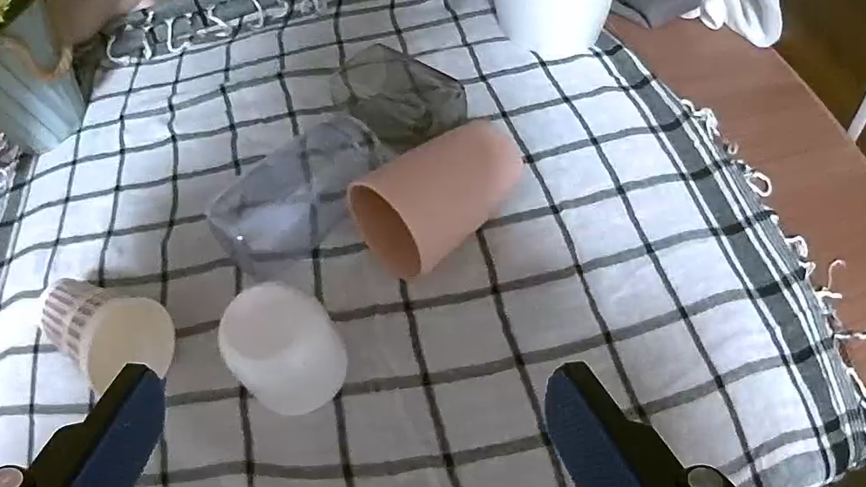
Suppose the pink cup at (416, 207) got nudged directly toward the plain white cup at (280, 341). Would it move to the right or left in the image?
=> Left.
Scanning the image from right to left, is the plain white cup at (280, 341) passed before the pink cup at (416, 207)?
=> No.
